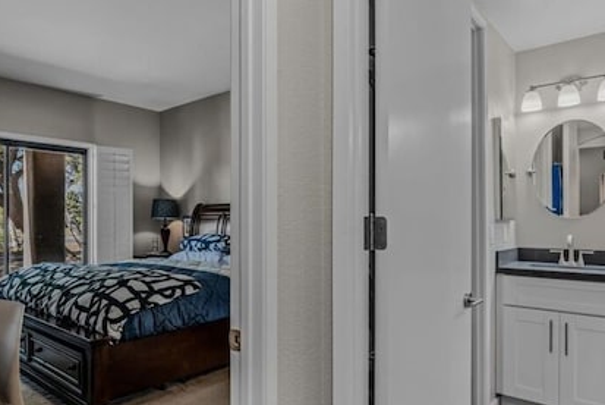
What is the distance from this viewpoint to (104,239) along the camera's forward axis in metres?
5.37

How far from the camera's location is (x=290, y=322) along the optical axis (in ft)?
4.05

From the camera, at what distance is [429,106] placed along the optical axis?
1.53 meters

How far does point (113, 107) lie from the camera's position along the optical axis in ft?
18.6

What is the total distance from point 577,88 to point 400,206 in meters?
2.43

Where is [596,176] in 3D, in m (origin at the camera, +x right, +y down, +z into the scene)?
(1.89, -0.16, 3.07)

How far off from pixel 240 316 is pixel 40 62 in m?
4.14

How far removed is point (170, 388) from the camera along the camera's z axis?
308 centimetres

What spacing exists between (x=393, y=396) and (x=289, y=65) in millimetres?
968

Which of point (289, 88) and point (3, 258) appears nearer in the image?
point (289, 88)

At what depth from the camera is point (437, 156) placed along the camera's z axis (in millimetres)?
1574

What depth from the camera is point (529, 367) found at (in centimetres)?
270

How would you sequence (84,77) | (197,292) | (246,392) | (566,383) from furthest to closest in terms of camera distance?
(84,77) > (197,292) > (566,383) > (246,392)

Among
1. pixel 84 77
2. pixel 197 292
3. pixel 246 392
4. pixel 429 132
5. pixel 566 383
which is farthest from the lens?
pixel 84 77

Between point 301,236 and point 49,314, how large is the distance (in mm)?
2302

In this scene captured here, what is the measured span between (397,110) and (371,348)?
0.68 m

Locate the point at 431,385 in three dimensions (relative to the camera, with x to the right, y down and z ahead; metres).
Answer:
(0.42, 0.60, 1.51)

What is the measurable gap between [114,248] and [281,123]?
4840mm

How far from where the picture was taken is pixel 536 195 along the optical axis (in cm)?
324

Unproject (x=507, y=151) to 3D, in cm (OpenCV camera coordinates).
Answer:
(138, -34, 319)

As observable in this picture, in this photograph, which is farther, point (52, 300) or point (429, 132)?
point (52, 300)

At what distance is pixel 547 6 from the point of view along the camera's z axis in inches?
105

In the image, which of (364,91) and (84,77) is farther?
(84,77)
